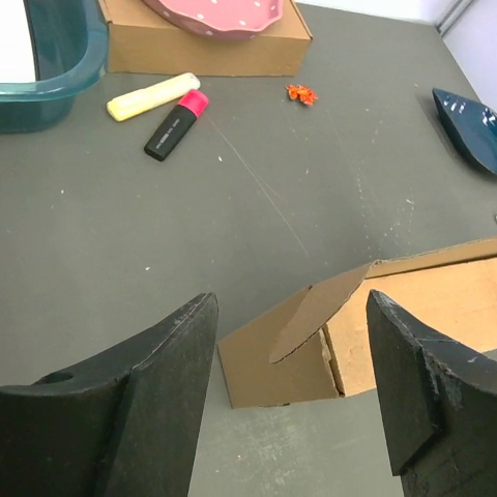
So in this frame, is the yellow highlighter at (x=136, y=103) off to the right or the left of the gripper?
left
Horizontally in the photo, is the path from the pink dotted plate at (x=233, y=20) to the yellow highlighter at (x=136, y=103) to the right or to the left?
left
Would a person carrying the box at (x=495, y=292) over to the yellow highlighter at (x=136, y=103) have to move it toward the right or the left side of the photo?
left
